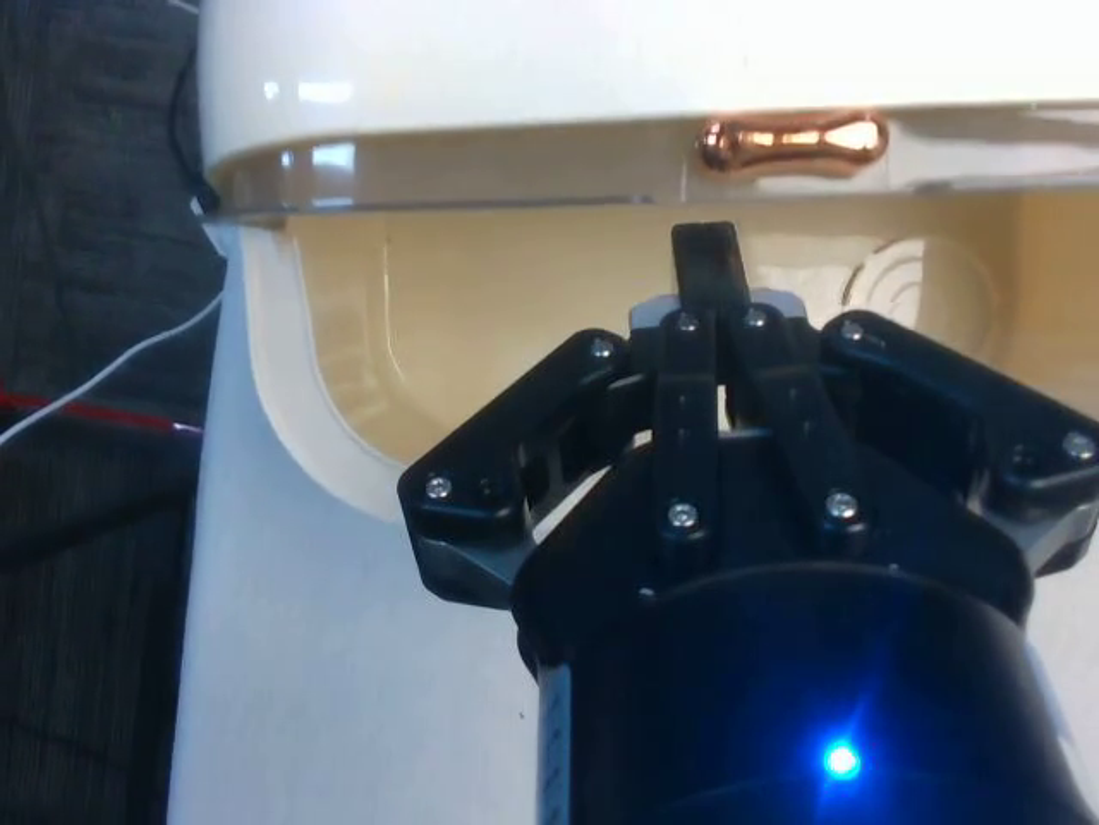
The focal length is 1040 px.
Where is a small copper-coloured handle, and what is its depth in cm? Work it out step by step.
Location: (830, 145)
Endpoints: (698, 144), (886, 144)
Size in pixels = 886 − 698 = 188 px
Physical size ≈ 4.3 cm
Distance from the camera = focal length × physical size / size in pixels = 1040 × 4.3 / 188 = 23.8 cm
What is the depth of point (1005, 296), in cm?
51.0
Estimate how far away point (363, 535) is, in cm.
54.7
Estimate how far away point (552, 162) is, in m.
0.252
